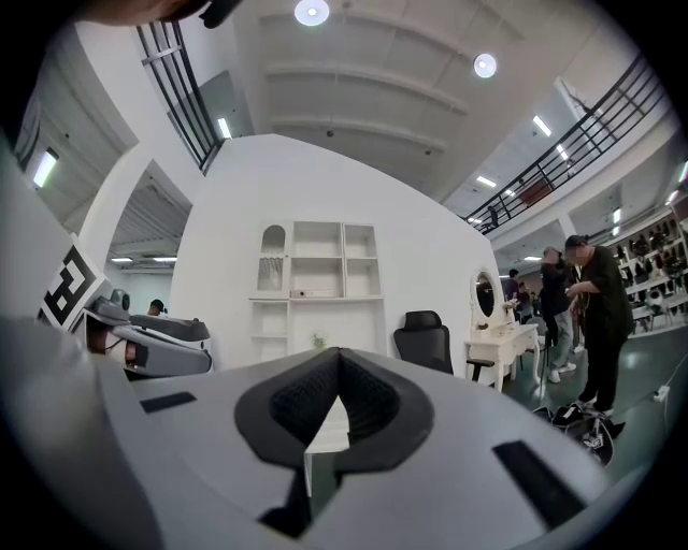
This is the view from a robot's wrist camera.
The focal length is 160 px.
[request] Which one's nearer, the surface at x=262, y=127 or the surface at x=412, y=228?
[reply] the surface at x=412, y=228
[request] What's the camera's distance to the surface at x=332, y=184? Answer in m. Roughly is fine.
[reply] roughly 1.7 meters
[request] Is the surface at x=427, y=220 or the surface at x=403, y=145 the nearer one?
[reply] the surface at x=427, y=220
[request] Which is closest to the camera between the surface at x=468, y=207 and the surface at x=377, y=131?
[reply] the surface at x=377, y=131
